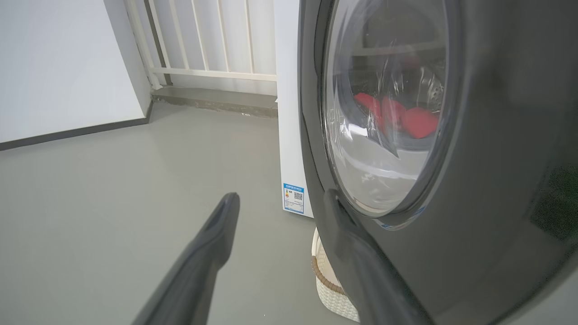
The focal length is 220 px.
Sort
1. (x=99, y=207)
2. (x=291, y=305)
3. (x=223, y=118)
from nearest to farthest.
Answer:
(x=291, y=305), (x=99, y=207), (x=223, y=118)

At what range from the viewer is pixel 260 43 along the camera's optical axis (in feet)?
3.741

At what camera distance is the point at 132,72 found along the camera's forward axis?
3.924ft

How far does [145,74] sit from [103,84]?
30.5cm

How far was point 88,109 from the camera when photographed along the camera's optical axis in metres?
1.168

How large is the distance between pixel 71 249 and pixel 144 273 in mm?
266

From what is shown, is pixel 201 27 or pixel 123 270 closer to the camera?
pixel 123 270

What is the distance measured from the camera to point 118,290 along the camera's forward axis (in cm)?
51.5

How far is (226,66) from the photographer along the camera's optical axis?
1.260 metres

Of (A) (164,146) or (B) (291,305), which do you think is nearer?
(B) (291,305)

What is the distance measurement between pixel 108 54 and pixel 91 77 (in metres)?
0.153

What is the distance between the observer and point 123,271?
0.555 m

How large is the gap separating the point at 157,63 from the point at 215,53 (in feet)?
1.468

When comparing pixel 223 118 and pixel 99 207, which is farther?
pixel 223 118

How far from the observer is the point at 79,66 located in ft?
3.458

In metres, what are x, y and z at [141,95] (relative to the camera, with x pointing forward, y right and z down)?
(1.271, -0.855, -0.362)

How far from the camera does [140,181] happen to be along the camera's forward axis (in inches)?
34.33

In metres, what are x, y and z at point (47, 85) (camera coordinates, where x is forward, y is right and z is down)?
(1.051, -1.215, -0.365)

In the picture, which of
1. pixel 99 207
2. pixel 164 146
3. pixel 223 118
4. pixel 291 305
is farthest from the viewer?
pixel 223 118

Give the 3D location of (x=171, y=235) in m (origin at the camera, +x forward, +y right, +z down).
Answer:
(0.653, -0.346, 0.233)

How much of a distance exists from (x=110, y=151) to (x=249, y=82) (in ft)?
2.689

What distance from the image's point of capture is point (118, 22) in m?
1.081

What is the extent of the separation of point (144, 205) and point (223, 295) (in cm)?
45.9
